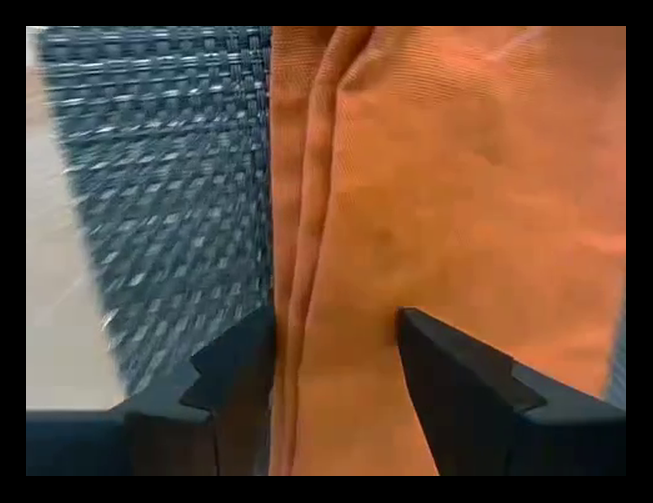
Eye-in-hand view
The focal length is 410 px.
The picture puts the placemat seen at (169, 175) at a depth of nine centimetres.
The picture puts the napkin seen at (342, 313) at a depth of ten centimetres.
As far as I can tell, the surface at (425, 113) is eleven centimetres from the camera.
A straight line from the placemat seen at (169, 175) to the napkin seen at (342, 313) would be five centimetres long.
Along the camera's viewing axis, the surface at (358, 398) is eleven centimetres out.
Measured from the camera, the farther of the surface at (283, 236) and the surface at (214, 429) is the surface at (283, 236).
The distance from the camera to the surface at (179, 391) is six centimetres.
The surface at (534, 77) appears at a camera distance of twelve centimetres.
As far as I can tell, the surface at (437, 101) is eleven centimetres from the camera.
